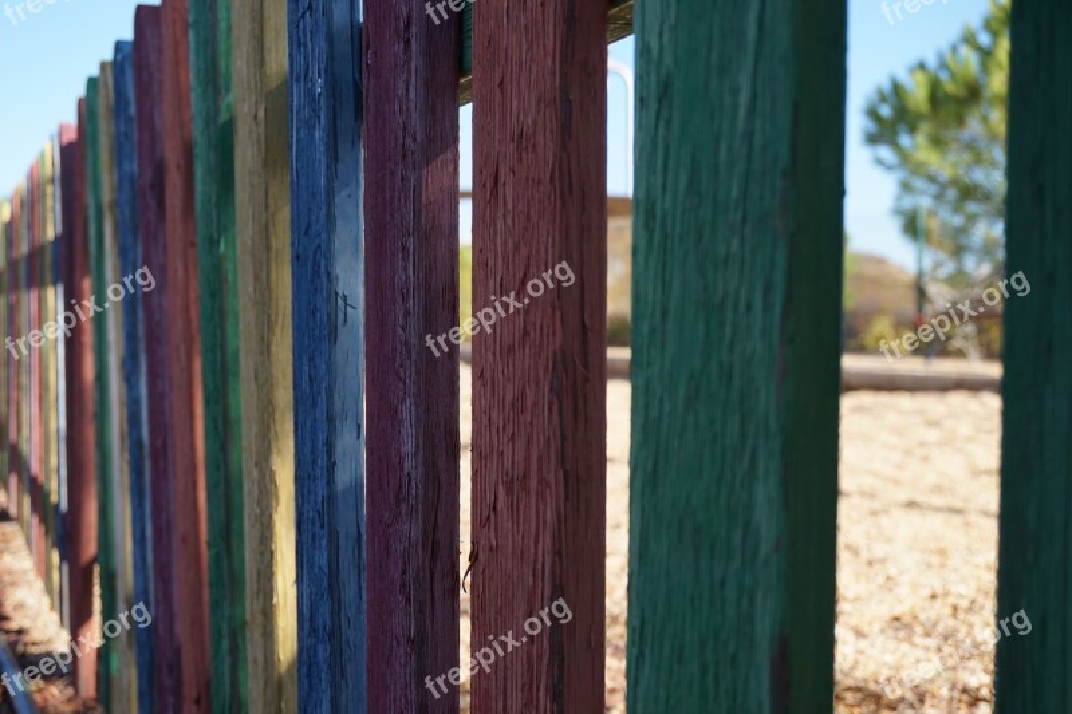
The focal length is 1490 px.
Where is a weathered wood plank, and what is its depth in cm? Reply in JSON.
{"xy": [99, 383], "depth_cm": 214.6}
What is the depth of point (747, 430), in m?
1.19
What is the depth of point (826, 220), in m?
1.18
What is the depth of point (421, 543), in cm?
139.7
